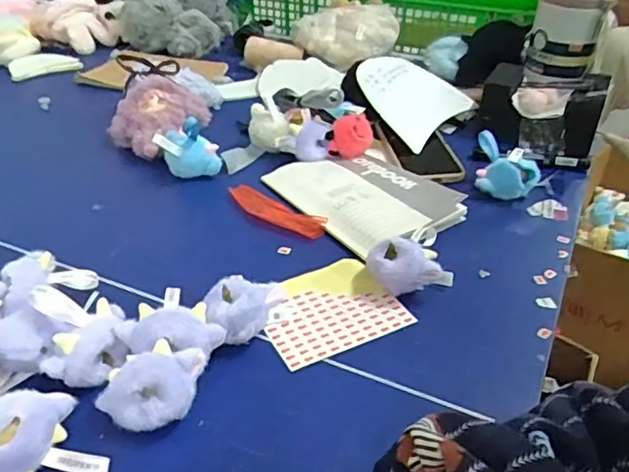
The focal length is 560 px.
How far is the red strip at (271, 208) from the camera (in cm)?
61.7
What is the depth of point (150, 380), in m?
0.378
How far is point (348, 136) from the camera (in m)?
0.701
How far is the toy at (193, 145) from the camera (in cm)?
67.3
